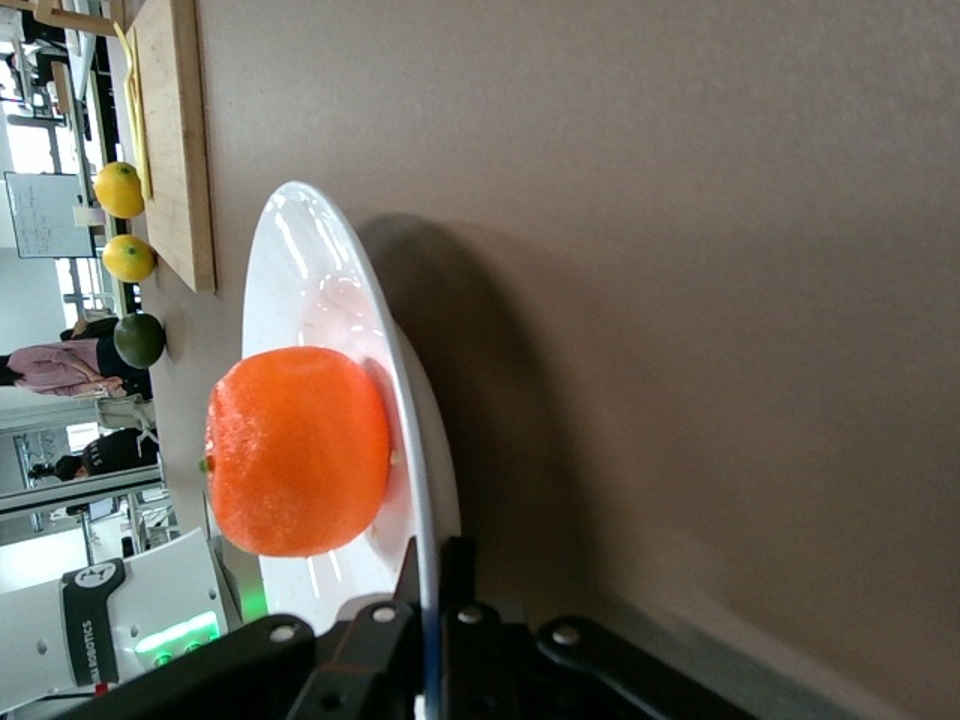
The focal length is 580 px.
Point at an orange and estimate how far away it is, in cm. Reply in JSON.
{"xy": [297, 434], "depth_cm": 18.4}
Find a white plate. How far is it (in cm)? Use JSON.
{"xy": [315, 293], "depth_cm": 23.7}
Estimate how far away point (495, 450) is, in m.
0.175
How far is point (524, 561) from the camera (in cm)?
16.9
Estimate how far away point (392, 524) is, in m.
0.217
